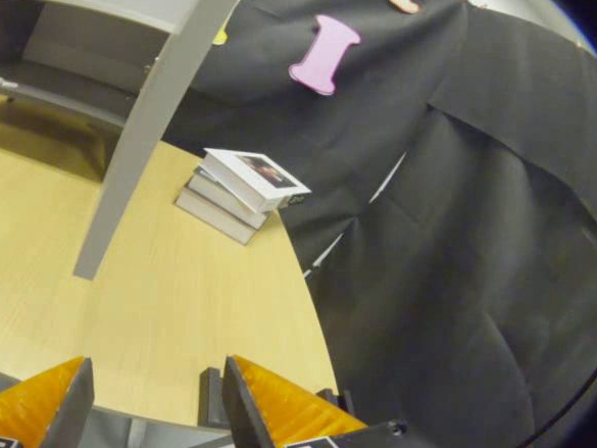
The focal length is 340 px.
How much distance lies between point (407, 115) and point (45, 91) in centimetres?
112.8

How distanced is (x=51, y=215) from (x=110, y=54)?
46.7 centimetres

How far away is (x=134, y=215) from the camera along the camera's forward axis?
0.426 metres

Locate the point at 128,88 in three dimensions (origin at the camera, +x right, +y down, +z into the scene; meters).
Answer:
(-0.335, -0.343, 0.587)

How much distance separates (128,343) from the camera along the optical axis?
0.254m

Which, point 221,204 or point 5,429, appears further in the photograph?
point 221,204

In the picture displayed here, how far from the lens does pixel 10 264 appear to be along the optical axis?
8.67 inches

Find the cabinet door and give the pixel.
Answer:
[178, 67]

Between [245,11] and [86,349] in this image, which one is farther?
[245,11]

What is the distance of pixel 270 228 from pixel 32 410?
2.127 ft

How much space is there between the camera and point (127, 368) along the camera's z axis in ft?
0.762

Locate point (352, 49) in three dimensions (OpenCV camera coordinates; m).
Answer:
(0.245, -0.628, 0.949)

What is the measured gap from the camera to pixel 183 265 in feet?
1.337

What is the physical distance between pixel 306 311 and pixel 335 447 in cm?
46.2

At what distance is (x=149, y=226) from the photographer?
1.408 ft

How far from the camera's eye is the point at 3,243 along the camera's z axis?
231mm

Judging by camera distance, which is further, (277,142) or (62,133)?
(277,142)

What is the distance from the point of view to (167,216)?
48.2 cm
